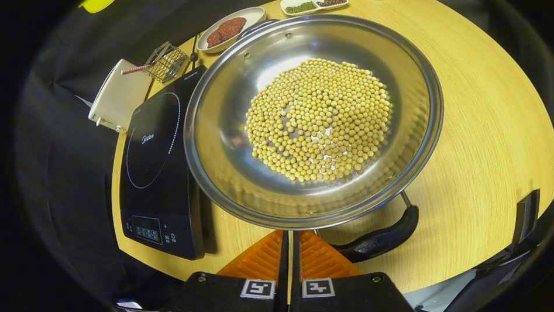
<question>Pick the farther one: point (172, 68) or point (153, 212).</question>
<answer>Point (172, 68).</answer>
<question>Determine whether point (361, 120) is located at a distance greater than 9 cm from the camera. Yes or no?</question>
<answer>Yes.</answer>
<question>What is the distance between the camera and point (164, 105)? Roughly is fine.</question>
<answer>About 30 cm.</answer>
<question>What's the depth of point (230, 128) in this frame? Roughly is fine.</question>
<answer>About 23 cm.</answer>
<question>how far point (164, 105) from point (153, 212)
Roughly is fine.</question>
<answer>About 22 cm.</answer>
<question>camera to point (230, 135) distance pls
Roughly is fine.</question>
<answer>About 22 cm.</answer>
